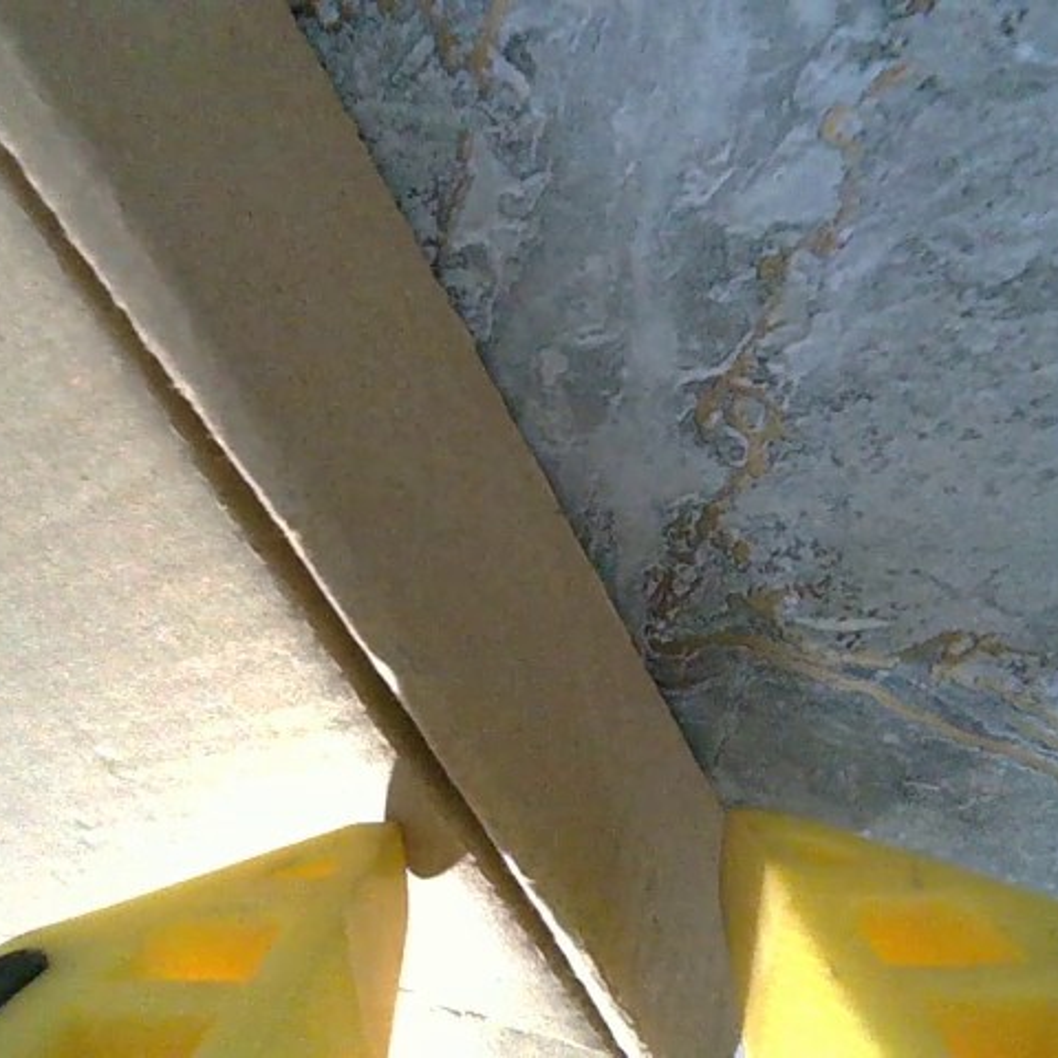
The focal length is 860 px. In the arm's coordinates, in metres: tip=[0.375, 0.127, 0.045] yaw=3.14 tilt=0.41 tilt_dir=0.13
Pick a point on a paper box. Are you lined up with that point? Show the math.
Paper box: at (49, 574)
Going straight down, the gripper lands at: (569, 849)
Offset right in the picture ≈ -0.058 m
Offset up in the picture ≈ 0.027 m
Picture right, in the arm's axes = (cos(yaw), sin(yaw)) = (cos(3.14), sin(3.14)) = (-1.000, 0.002)
Picture up, in the arm's axes = (-sin(yaw), cos(yaw)) = (-0.002, -1.000)
Move = offset right * picture right + offset up * picture up = -0.058 * (-1.000, 0.002) + 0.027 * (-0.002, -1.000) = (0.058, -0.027) m
Goal = tip + move = (0.375, 0.127) + (0.058, -0.027) = (0.433, 0.100) m
Length of the move = sqrt(0.058^2 + (-0.027)^2) = 0.064 m
Lined up (within 0.02 m)? 0.064 >= 0.02, so no
